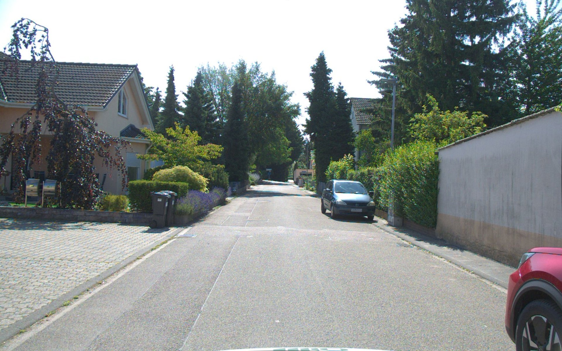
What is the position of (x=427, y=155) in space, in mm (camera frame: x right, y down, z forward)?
(3937, -447, 13111)

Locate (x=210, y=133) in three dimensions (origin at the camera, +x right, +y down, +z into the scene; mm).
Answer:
(-6078, -3012, 38231)

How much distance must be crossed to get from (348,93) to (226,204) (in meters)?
24.2

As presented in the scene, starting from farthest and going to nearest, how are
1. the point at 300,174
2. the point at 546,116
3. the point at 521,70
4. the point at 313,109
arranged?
the point at 300,174 > the point at 313,109 > the point at 521,70 > the point at 546,116

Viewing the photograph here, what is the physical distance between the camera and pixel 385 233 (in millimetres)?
13236

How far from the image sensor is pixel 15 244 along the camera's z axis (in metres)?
12.8

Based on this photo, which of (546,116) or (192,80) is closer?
(546,116)

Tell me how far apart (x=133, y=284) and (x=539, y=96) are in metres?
29.1

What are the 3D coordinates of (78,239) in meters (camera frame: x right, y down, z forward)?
(-4.64, 1.43, 10.59)

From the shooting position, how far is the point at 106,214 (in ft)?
45.9

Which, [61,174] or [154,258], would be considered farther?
[61,174]

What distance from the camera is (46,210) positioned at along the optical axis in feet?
45.2

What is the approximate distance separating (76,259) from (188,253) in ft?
6.42

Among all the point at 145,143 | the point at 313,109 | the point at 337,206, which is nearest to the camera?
the point at 337,206

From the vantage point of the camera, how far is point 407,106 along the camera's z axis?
32.1m

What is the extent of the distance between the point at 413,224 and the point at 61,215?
35.1 feet

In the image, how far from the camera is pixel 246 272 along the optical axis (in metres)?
7.40

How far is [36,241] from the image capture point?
10.1 metres

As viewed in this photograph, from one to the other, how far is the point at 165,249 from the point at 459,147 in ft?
23.6

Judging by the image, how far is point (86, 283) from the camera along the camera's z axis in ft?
21.0

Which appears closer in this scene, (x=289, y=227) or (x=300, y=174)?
(x=289, y=227)

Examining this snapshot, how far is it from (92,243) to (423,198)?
8.70 m

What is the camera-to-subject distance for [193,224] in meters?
14.3
